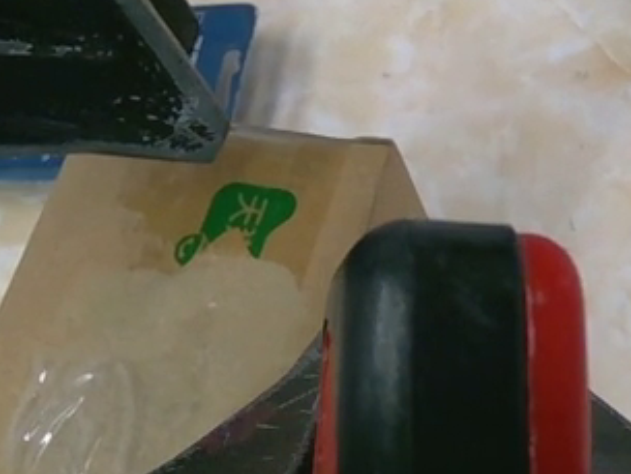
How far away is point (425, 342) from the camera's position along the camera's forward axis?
7.5 centimetres

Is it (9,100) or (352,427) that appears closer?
(352,427)

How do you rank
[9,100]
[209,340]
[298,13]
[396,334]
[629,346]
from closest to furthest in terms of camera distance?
[396,334] → [9,100] → [209,340] → [629,346] → [298,13]

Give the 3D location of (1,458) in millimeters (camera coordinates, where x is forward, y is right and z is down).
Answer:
(230, -73, 52)

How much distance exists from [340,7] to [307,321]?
313 mm

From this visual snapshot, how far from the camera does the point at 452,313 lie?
7.6cm

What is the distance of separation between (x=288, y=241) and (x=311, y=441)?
0.462 ft

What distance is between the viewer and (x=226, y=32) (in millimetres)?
462

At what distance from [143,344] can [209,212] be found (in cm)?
3.7

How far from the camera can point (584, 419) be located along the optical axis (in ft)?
0.24

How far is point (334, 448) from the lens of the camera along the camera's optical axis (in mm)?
78

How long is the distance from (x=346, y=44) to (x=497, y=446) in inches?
16.85

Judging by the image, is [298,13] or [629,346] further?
[298,13]

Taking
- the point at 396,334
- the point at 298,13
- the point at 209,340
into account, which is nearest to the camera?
the point at 396,334

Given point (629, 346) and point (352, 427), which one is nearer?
point (352, 427)

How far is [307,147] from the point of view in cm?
23.9

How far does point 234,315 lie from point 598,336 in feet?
0.68

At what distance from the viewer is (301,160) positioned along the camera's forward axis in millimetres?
238

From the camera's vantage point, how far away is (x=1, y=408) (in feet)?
0.77

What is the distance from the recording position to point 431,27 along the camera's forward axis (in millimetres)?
472

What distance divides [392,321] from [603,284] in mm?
332

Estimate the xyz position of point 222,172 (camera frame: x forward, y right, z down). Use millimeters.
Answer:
(244, -24, -17)

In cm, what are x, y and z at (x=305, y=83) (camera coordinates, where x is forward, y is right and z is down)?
(47.9, -0.4, -8.1)
